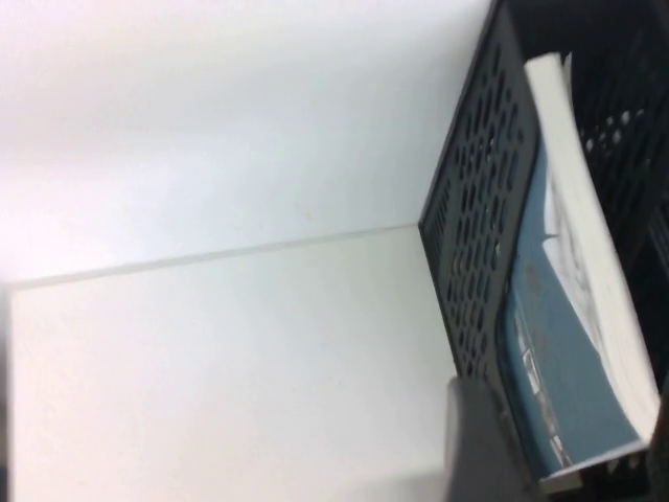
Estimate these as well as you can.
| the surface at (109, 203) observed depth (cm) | 46 |
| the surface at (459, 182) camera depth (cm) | 46 |
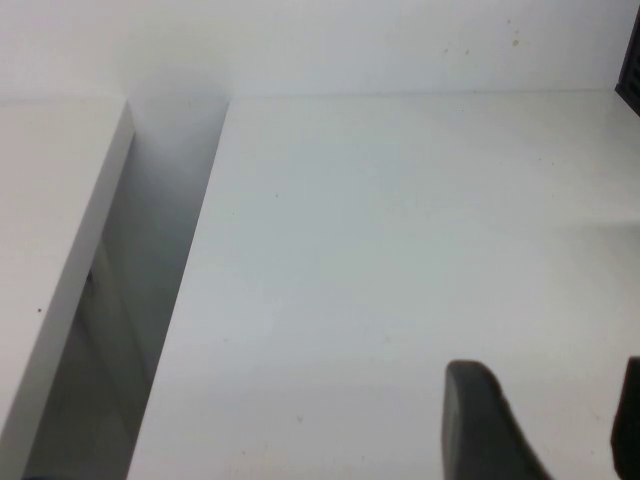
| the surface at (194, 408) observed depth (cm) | 30 |
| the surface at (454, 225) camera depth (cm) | 42 |
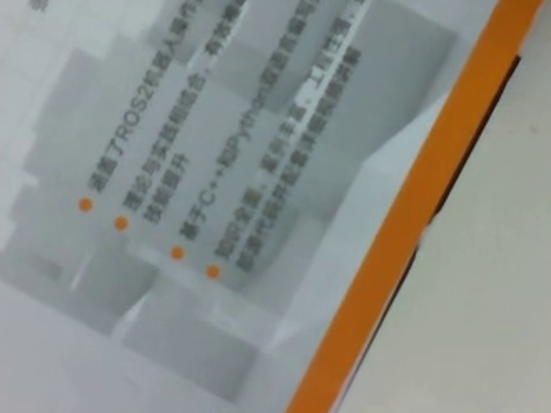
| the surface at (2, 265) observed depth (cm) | 21 |
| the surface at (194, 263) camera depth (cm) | 22 |
